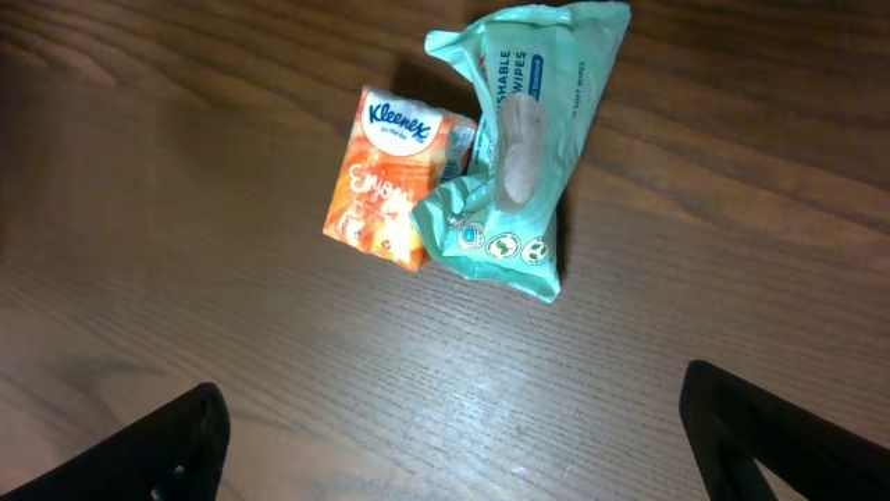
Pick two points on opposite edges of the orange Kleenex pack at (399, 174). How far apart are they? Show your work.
True size: about 7.1 cm
Edges: (375, 255), (421, 103)
Size in the image = sqrt((421 - 375)^2 + (255 - 103)^2) = 159 px
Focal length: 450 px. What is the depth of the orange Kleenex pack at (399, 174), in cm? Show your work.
Depth = focal length * true size / size in the image = 450 * 7.1 / 159 = 20.1 cm
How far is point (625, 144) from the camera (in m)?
0.200
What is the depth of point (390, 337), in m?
0.250
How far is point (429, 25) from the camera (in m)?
0.218
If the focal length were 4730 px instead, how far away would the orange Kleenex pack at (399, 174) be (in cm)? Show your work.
Depth = focal length * true size / size in the image = 4730 * 7.1 / 159 = 211.2 cm
